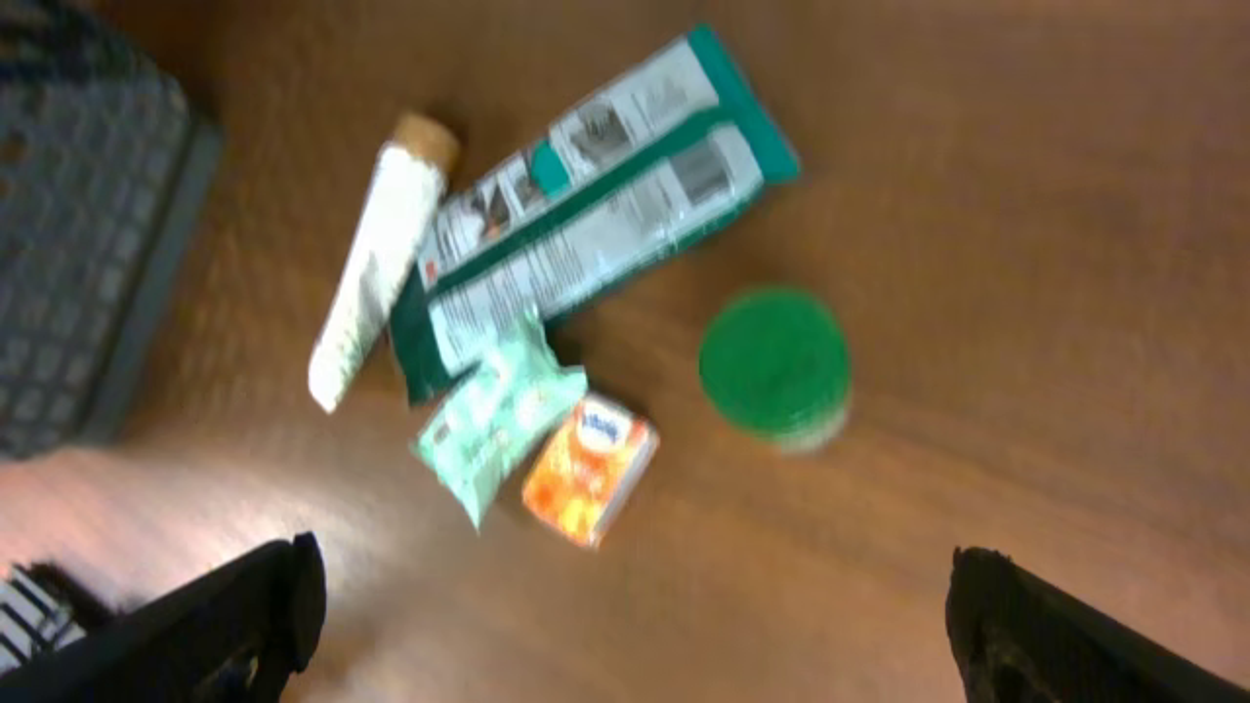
Give me the depth of the barcode. Report lengths in centimeters. Answer in JSON.
Answer:
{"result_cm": 39.1}
How far apart, point to point, are the small crinkly green packet at [518, 393] and the small orange tissue pack at [600, 448], in centimeters? Answer in JSON.
Answer:
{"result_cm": 5.8}
How wide must the gripper open to fit around the barcode, in centimeters? Answer in JSON.
Answer:
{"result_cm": 3.0}
Does a 3 centimeters opening suffice to grasp the small orange tissue pack across its width? Answer in JSON.
Answer:
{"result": false}
